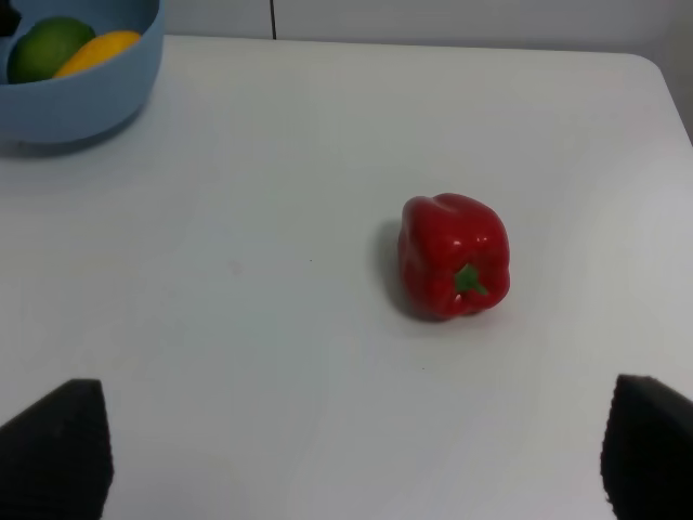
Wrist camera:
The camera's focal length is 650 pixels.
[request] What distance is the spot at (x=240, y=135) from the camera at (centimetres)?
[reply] 57.8
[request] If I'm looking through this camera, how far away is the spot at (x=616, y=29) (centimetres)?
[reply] 65.0
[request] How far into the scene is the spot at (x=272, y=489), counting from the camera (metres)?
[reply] 0.382
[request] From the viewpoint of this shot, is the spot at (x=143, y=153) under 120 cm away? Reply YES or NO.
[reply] YES
